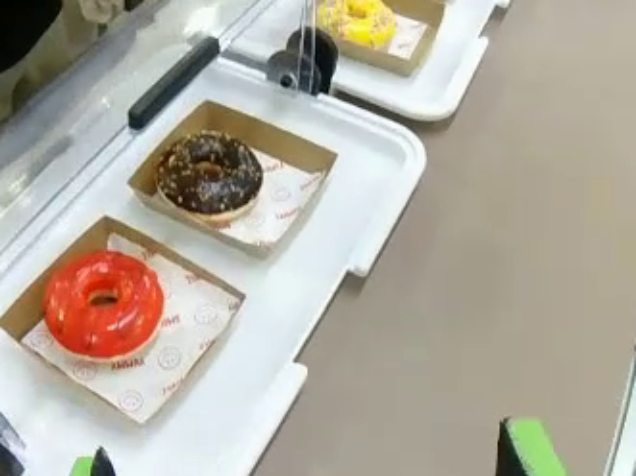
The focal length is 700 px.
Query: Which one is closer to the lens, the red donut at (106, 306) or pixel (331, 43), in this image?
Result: The red donut at (106, 306) is nearer the lens.
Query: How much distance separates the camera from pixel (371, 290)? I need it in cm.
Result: Close to 57.6 cm.
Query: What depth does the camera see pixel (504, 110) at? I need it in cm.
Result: Looks like 74.6 cm.
